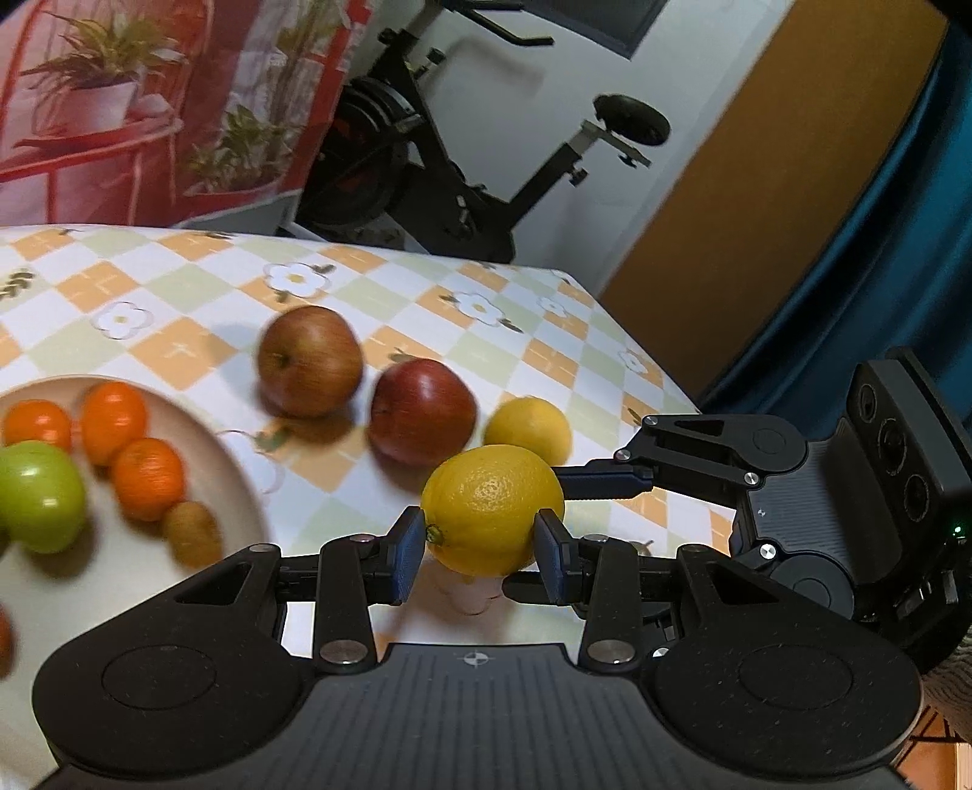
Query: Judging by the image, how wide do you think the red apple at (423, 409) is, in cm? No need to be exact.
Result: 6
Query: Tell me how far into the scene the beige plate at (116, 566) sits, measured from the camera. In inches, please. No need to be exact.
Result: 5
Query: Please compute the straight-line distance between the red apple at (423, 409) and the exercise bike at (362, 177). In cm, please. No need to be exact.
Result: 120
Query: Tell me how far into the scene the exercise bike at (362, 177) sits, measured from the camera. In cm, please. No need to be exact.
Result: 117
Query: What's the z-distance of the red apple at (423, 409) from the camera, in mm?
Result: 225
